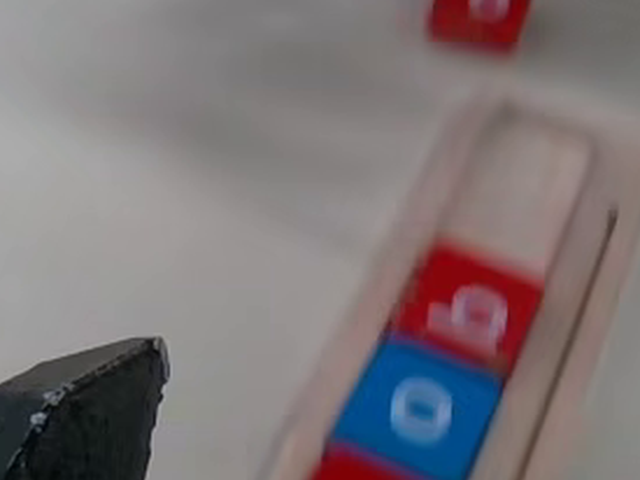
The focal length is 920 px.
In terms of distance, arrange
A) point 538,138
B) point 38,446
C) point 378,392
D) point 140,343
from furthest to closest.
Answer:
point 538,138, point 378,392, point 140,343, point 38,446

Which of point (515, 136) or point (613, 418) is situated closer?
point (613, 418)

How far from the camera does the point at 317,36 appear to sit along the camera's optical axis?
0.29 metres

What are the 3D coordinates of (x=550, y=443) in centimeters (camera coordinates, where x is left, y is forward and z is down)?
(-5.2, 20.1, 4.6)

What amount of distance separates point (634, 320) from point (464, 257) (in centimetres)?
4.6

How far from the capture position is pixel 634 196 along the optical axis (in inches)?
9.77

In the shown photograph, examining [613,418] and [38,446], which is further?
[613,418]

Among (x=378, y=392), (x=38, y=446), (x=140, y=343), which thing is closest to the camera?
(x=38, y=446)

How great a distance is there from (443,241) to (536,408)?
5.0 centimetres

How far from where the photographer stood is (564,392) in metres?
0.21

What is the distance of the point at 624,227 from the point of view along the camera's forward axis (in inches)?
9.49

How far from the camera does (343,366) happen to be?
0.21 m

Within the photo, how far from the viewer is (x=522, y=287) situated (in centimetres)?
22.2

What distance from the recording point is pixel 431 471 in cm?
19.2

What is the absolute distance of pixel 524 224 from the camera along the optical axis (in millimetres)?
242

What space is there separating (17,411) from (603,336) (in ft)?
0.57

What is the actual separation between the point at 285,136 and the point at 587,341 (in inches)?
3.99

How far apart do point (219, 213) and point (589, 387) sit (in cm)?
10.4

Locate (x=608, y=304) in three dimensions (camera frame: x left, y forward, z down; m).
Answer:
(-0.073, 0.226, 0.016)

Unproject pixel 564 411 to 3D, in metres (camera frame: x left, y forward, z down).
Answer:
(-0.056, 0.206, 0.039)

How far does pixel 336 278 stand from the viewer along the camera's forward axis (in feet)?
0.76

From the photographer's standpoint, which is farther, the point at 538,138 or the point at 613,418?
the point at 538,138

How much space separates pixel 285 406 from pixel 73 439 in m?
0.13
